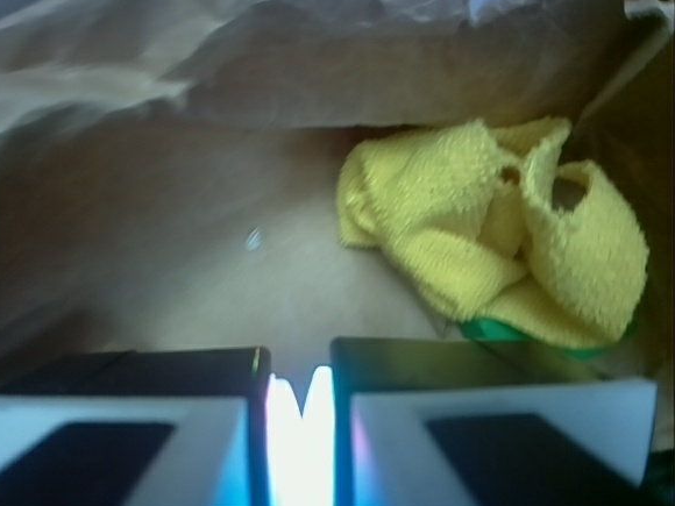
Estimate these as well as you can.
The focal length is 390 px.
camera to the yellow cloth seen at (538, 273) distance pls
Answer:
Approximately 10.9cm.
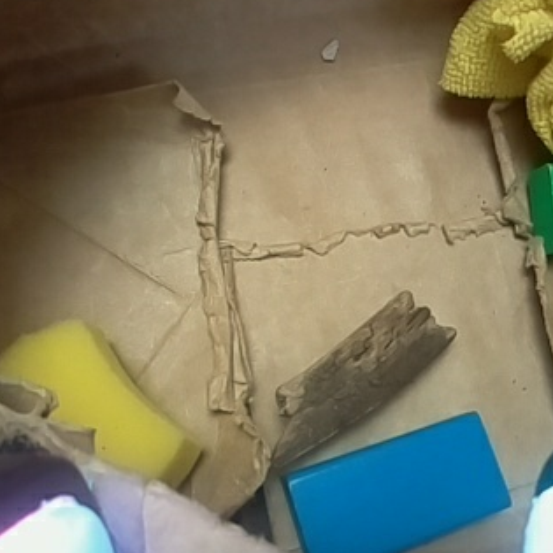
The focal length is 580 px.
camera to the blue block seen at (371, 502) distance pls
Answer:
Approximately 16.7cm.
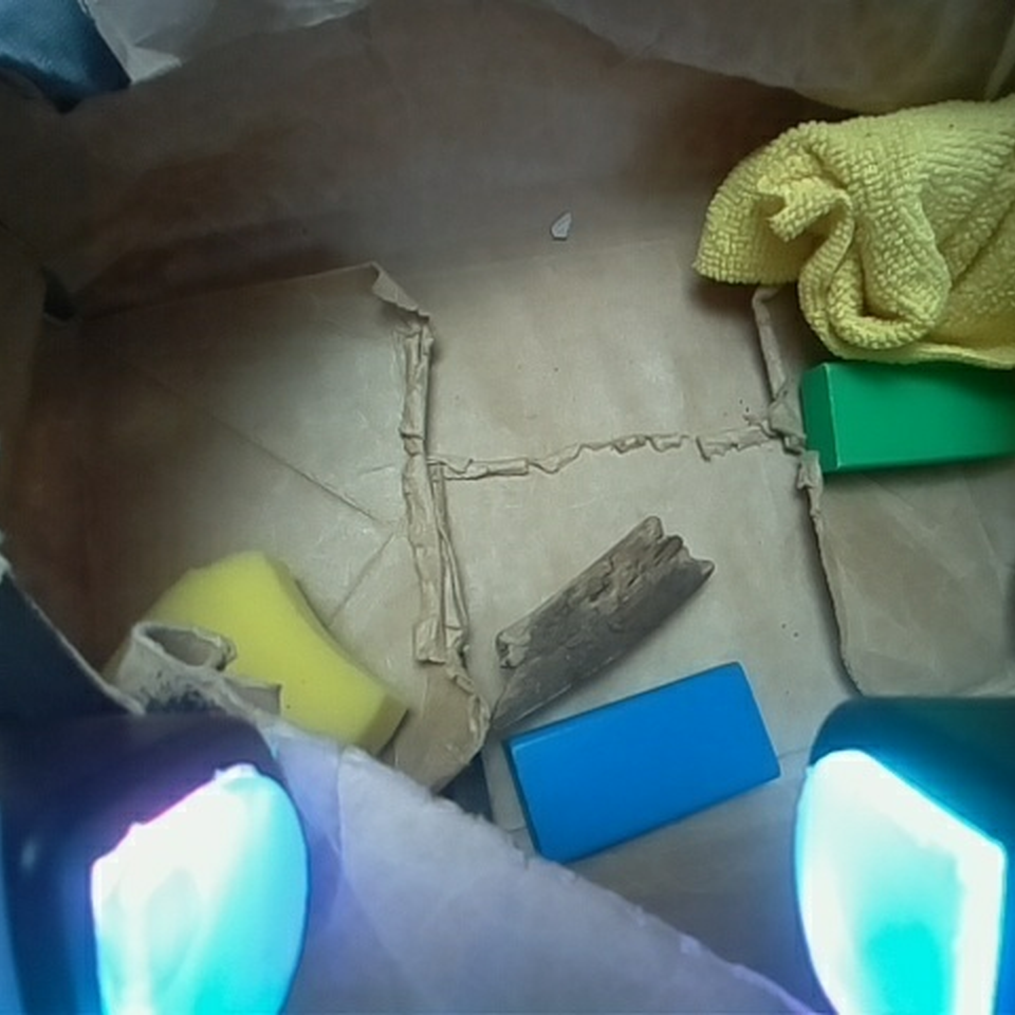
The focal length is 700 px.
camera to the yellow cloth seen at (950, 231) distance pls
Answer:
Approximately 15.5cm.
